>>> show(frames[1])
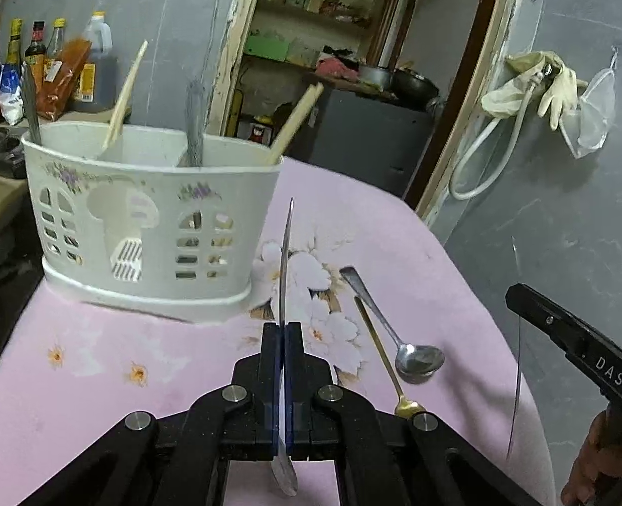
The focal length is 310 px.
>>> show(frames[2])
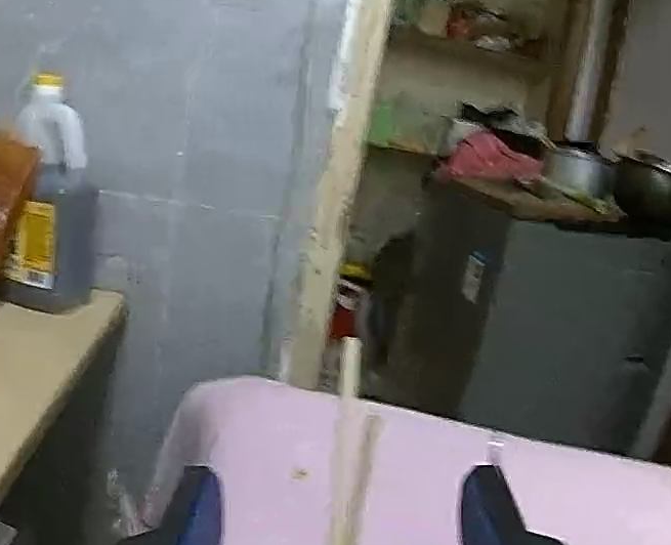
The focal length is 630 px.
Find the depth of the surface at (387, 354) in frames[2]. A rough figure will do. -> Looks like 175 centimetres.
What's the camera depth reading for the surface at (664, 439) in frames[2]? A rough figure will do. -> The depth is 102 centimetres.
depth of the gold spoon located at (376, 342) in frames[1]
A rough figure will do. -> Somewhere near 27 centimetres.
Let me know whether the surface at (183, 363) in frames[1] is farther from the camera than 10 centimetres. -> yep
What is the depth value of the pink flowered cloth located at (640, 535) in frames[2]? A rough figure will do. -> Maybe 43 centimetres.
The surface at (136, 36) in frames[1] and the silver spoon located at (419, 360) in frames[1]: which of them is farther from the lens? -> The surface at (136, 36) in frames[1] is more distant.
